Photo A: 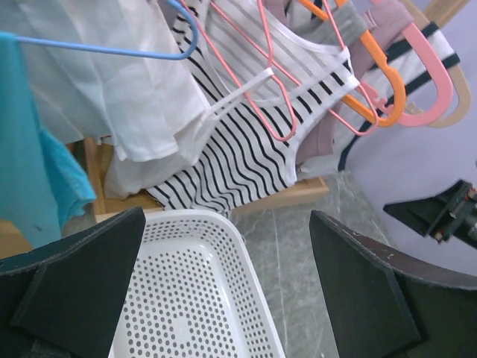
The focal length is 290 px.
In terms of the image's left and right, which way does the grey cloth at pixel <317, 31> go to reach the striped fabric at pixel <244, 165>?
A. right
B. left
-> B
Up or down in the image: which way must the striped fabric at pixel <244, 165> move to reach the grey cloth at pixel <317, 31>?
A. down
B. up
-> B
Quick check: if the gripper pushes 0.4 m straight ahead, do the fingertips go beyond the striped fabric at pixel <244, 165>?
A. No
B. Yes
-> B
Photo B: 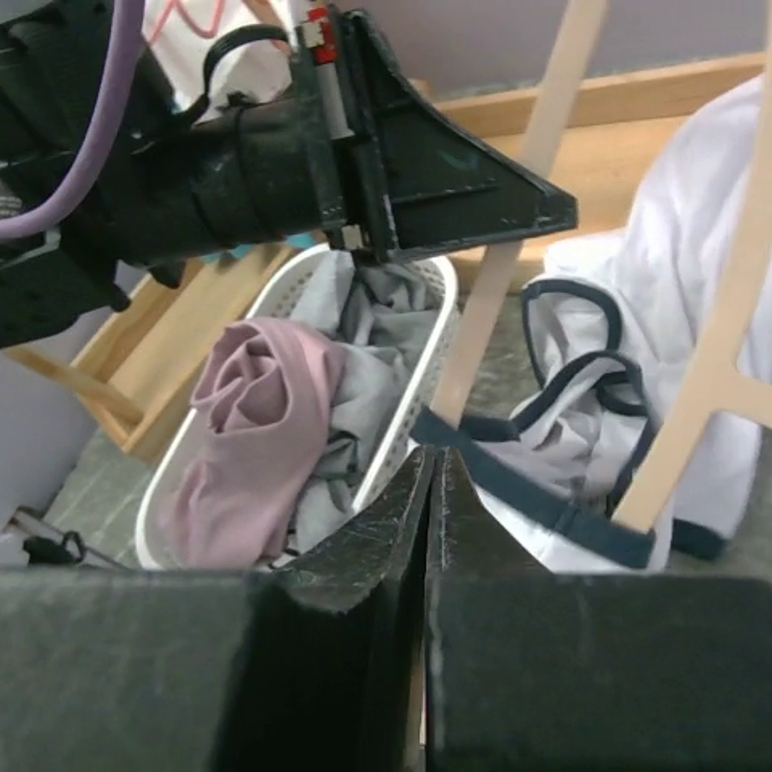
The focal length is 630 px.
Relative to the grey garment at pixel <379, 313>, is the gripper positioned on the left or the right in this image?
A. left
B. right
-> B
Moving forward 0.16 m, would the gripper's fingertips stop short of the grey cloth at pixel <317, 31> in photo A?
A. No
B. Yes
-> B
